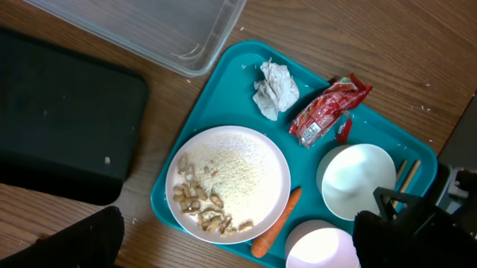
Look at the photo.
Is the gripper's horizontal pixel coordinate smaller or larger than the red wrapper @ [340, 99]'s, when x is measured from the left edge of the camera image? smaller
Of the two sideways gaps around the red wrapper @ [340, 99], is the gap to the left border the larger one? yes
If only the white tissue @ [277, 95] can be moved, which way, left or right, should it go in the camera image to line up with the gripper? left
